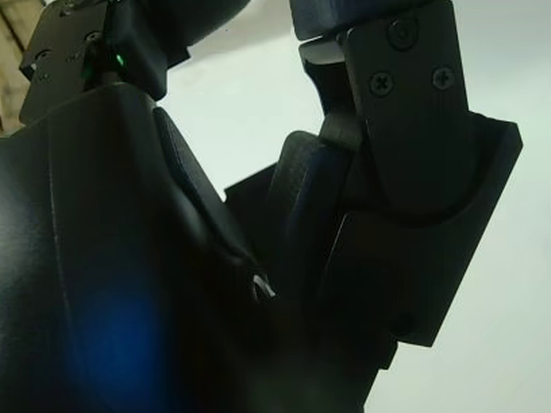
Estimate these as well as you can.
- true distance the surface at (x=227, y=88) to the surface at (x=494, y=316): 33.4 centimetres
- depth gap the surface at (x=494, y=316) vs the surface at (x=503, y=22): 9.7 centimetres
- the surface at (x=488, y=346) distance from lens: 32.8 centimetres
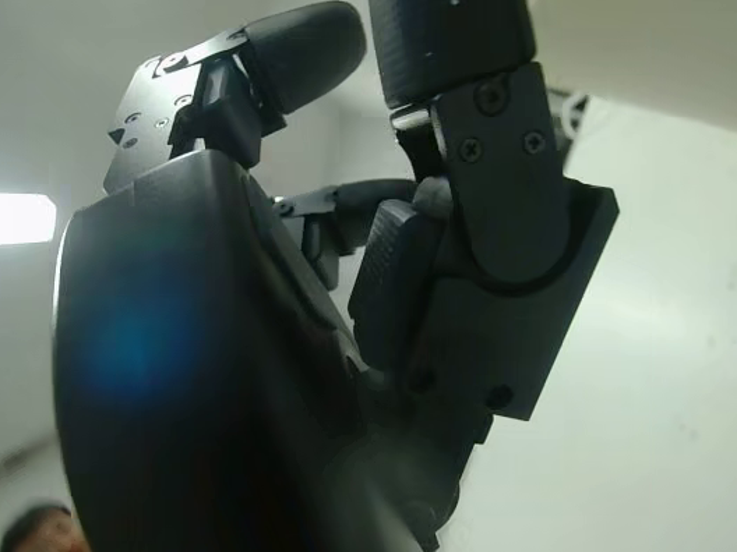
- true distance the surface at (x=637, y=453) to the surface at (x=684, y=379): 5.1 centimetres
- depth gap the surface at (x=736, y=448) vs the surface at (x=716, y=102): 3.8 centimetres
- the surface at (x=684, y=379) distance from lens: 20.4 centimetres
